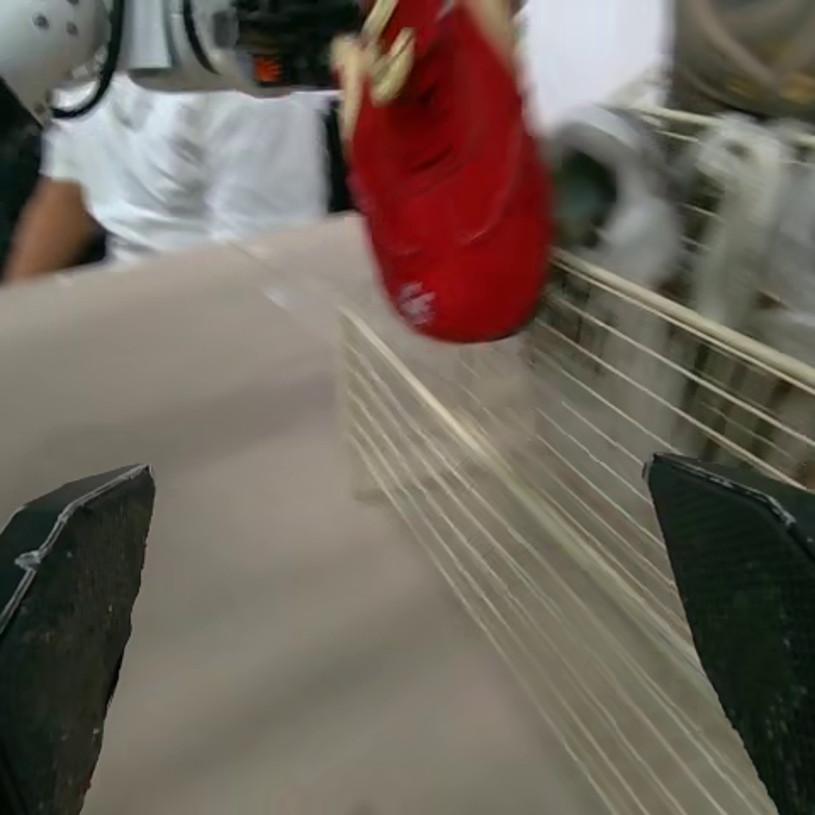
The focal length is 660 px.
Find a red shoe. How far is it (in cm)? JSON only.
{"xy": [449, 170], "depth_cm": 22.3}
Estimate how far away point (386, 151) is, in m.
0.23
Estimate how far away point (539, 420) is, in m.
0.35
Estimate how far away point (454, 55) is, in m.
0.21
